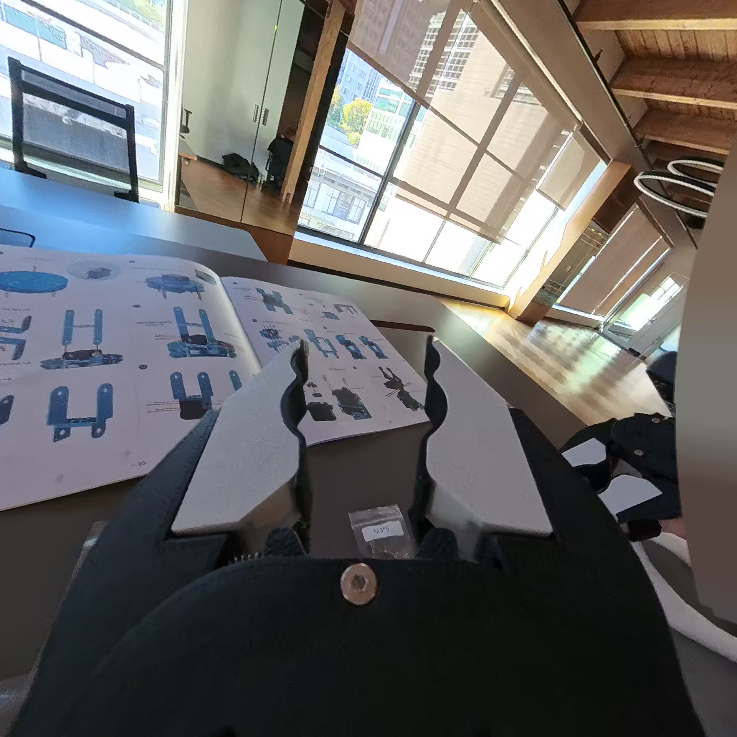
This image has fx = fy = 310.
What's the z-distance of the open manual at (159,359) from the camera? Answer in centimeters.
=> Around 24.8 centimeters.
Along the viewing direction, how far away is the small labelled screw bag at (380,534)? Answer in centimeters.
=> About 21.4 centimeters from the camera.
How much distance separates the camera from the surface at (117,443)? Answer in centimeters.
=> Close to 18.9 centimeters.
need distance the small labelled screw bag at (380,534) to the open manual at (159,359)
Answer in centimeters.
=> It's about 21.7 centimeters.
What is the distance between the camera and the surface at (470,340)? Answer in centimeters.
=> 63.3 centimeters.
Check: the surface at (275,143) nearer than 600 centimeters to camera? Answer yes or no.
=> Yes
